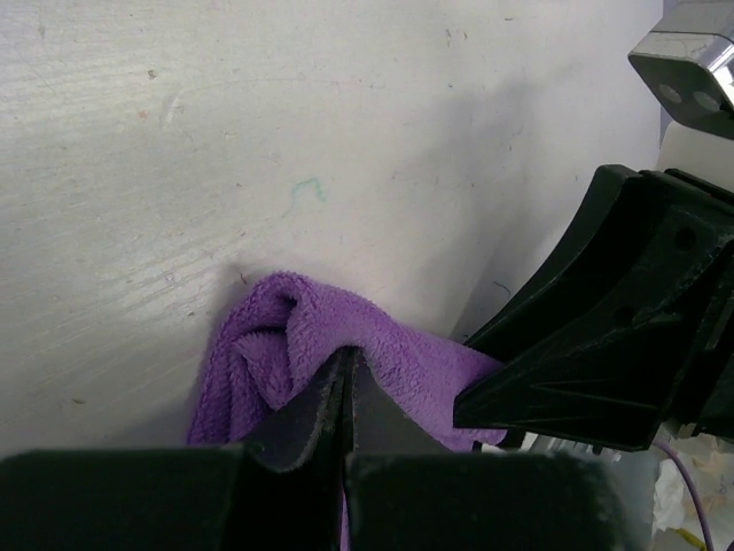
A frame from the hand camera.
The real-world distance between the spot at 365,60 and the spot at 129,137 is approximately 90 mm.
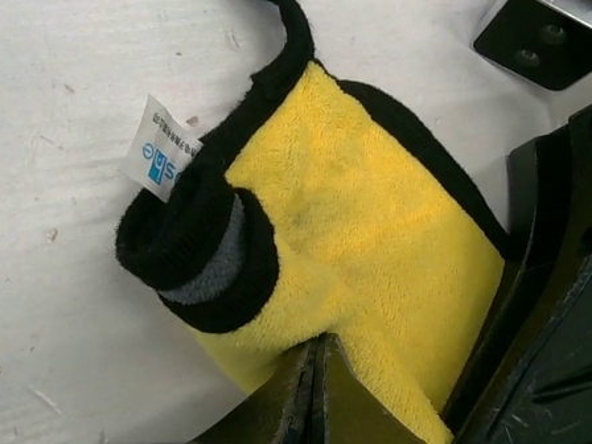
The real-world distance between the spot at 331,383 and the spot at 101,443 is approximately 75 mm.
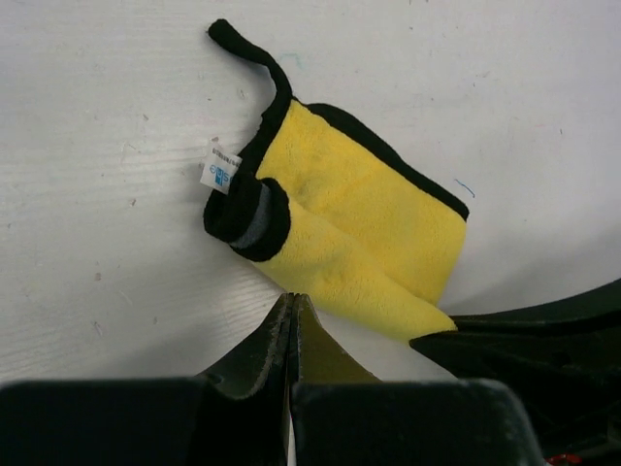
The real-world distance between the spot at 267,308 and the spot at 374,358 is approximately 79 mm.
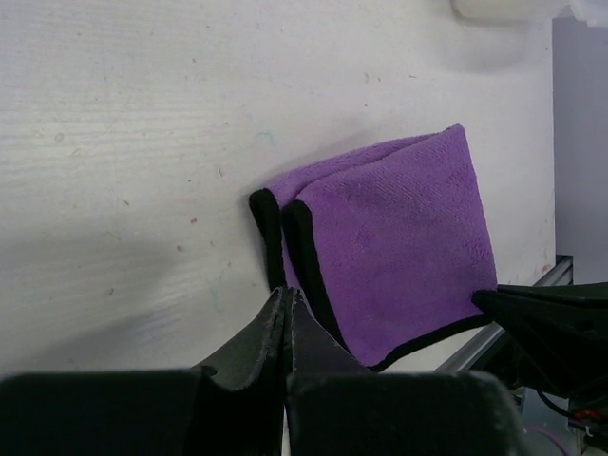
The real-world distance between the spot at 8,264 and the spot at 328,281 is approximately 159 mm.
